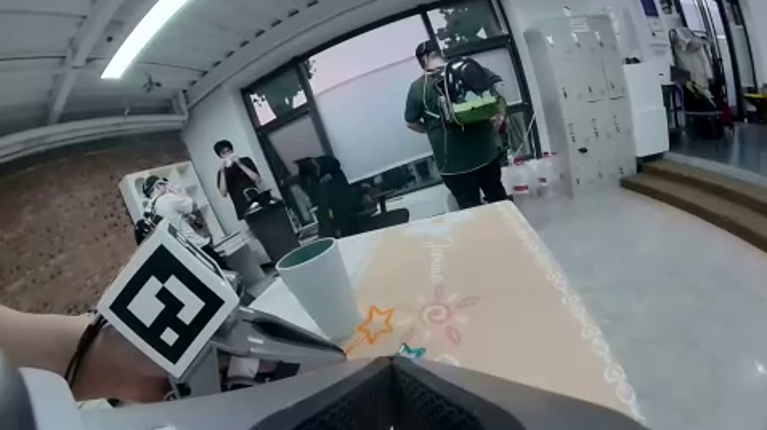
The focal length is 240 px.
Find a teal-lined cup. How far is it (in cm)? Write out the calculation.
Location: (316, 279)
Edges: (302, 304), (348, 281)
Span in pixels = √((348 - 302)² + (304 - 281)²) = 51 px
Physical span ≈ 6.1 cm
Depth = focal length × physical span / span in pixels = 240 × 6.1 / 51 = 28.7 cm
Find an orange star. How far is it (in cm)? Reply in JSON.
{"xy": [374, 324], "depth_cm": 31.9}
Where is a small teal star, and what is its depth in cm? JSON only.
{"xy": [406, 348], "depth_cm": 25.9}
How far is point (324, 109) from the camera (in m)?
2.841
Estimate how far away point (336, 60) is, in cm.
258.4
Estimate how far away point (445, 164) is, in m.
1.585
